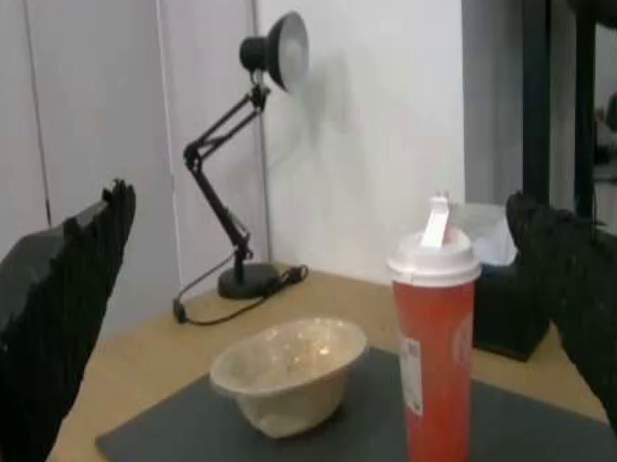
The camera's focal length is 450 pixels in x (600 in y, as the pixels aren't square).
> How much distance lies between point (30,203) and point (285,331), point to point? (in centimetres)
80.3 centimetres
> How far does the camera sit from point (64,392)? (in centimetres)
8.9 centimetres
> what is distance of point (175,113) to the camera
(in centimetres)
136.4 centimetres
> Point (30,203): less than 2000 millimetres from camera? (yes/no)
yes
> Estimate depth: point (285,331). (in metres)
0.654 metres
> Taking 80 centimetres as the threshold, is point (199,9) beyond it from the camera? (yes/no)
yes
